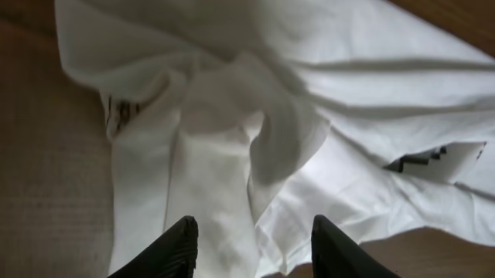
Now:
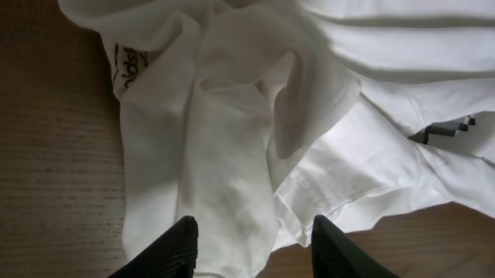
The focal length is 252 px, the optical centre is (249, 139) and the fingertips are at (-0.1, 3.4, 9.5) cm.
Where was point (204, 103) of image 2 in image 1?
[189, 145]
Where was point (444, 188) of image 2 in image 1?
[417, 214]
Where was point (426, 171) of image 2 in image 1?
[400, 199]
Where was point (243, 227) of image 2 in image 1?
[225, 258]
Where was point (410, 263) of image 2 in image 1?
out of view
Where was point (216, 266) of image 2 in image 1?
out of view
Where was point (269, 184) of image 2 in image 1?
[250, 216]
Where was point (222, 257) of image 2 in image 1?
out of view
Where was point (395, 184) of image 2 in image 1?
[371, 211]
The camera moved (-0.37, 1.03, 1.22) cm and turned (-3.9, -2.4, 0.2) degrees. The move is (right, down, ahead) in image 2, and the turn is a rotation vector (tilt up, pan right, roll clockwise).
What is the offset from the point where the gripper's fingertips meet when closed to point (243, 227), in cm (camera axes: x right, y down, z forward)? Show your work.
Match in image 1: (225, 258)
Lens distortion: small
With the camera's turn undone = (225, 258) rotated by (3.9, 2.4, -0.2) degrees = (237, 237)
Disparity in y = 237 - 227 = 10 px
Pixels from centre = 237 - 139 = 98 px
Depth = (focal length * move down - pixels from centre * move ahead) / disparity = (252 * 1.03 - 98 * 1.22) / 10 = (259.56 - 119.56) / 10 = 140 / 10 = 14.0 cm
Right of the camera = (x - centre x) * depth / focal length = (243 - 249) * 14.0 / 252 = -0.3 cm
Down from the camera = (y - centre y) * depth / focal length = (227 - 139) * 14.0 / 252 = 4.9 cm
From the fingertips = (right, down, depth) - fingertips = (-0.3, 4.9, 14.0) - (-0.1, 3.4, 9.5) = (-0.2, 1.5, 4.5) cm
Between the fingers? no
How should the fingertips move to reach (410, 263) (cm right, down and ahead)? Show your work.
Match in image 1: out of view, so can't triangulate
Depth by eye: about 25.1 cm
Right of the camera: about 16.2 cm
Down from the camera: about 12.6 cm
From the fingertips = (right, down, depth) - fingertips = (16.2, 12.6, 25.1) - (-0.1, 3.4, 9.5) = (16.3, 9.2, 15.6) cm
Between the fingers? no
